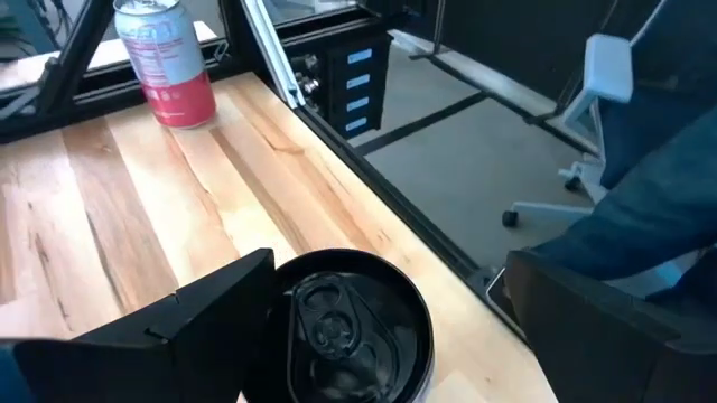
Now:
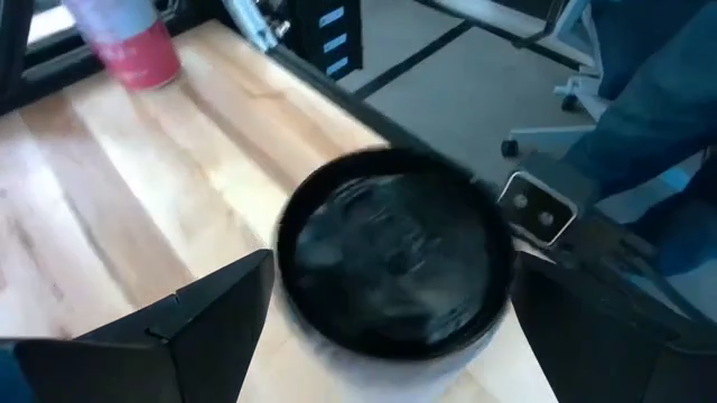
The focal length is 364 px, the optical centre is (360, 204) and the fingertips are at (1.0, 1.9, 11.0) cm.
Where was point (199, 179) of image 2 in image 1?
[213, 221]
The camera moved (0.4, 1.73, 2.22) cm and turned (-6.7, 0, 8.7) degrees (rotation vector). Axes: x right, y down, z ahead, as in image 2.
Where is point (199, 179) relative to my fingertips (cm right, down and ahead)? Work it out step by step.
In image 1: (213, 221)
Lens distortion: small
Without the rotation = (213, 221) rotated by (6.7, 0, -8.7) degrees = (214, 201)
Shift in y = 201 - 179 = 22 px
Pixels from centre = 201 - 204 = -3 px
Depth = (focal length × move down - pixels from centre × move ahead) / shift = (364 × 1.73 - (-3) × 2.22) / 22 = (629.72 - (-6.66)) / 22 = 636.38 / 22 = 28.9 cm
Right of the camera = (x - centre x) × depth / focal length = (199 - 360) × 28.9 / 364 = -12.8 cm
Down from the camera = (y - centre y) × depth / focal length = (179 - 204) × 28.9 / 364 = -2.0 cm
Offset = (right, down, depth) - fingertips = (-12.8, -2.0, 28.9) - (1.0, 1.9, 11.0) = (-13.8, -3.9, 17.9) cm
Between the fingers? no
